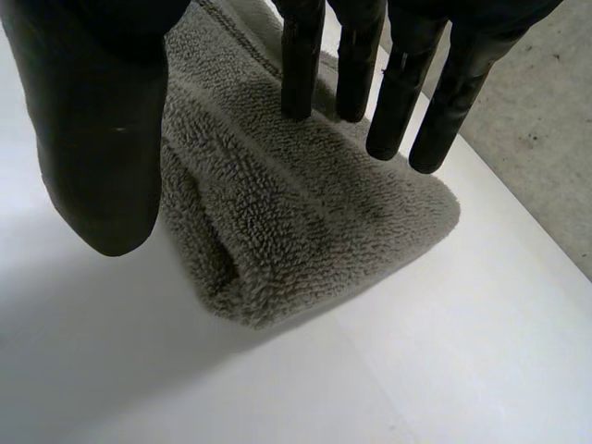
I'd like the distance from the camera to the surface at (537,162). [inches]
22.6 inches.
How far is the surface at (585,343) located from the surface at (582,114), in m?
0.326 meters.
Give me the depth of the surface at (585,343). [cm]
42.8 centimeters.
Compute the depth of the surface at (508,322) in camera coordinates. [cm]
37.5 centimeters.
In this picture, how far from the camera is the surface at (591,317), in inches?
18.7 inches.
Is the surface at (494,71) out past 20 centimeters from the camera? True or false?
True.
